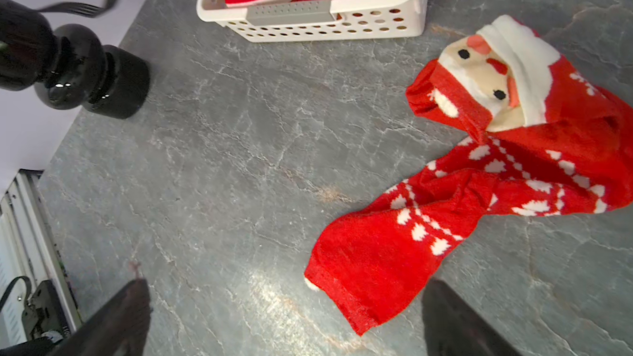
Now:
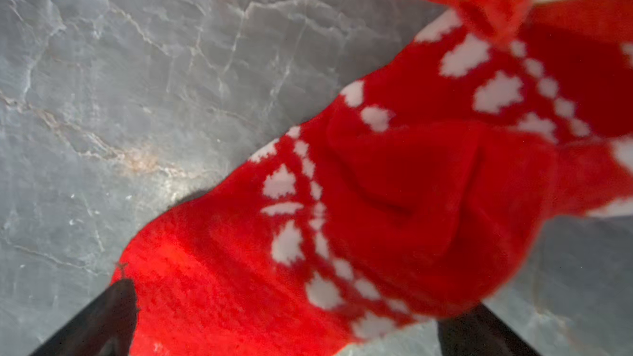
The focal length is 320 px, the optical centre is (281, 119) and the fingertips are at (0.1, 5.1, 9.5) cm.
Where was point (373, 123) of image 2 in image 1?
[440, 178]
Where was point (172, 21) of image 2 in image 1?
[351, 134]
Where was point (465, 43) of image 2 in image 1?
[479, 147]
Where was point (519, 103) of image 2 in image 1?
[504, 171]
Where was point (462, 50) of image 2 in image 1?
[477, 149]
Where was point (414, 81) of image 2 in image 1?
[457, 161]
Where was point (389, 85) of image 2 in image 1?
[447, 162]
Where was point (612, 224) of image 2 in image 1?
[563, 233]
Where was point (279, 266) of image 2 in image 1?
[400, 225]
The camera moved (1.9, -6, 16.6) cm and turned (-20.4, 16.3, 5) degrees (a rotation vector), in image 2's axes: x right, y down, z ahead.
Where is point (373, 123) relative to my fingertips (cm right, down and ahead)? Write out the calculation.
Same point in image 1: (440, 178)
Lens distortion: small, but non-square pixels can throw off triangulation
Depth ≈ 10.3 cm
Right of the camera = (x - centre x) · depth / focal length = (373 - 281) · 10.3 / 320 = 3.0 cm
Down from the camera = (y - centre y) · depth / focal length = (123 - 119) · 10.3 / 320 = 0.1 cm
From the fingertips = (right, down, depth) - fingertips = (3.0, 0.1, 10.3) - (0.1, 5.1, 9.5) = (2.9, -5.0, 0.8) cm
Between the fingers? no
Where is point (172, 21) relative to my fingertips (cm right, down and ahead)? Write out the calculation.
Same point in image 1: (351, 134)
Lens distortion: small
Without the rotation = (351, 134) rotated by (20.4, -16.3, -5) degrees = (255, 15)
Shift in x = 255 - 172 = 83 px
Pixels from centre = 255 - 281 = -26 px
Depth = (focal length · move right - pixels from centre · move ahead) / shift = (320 · 1.9 - (-26) · 16.6) / 83 = (608 - (-431.6)) / 83 = 1039.6 / 83 = 12.5 cm
Right of the camera ≈ -4.3 cm
Down from the camera ≈ -3.6 cm
From the fingertips = (right, down, depth) - fingertips = (-4.3, -3.6, 12.5) - (0.1, 5.1, 9.5) = (-4.4, -8.7, 3.0) cm
Between the fingers? no
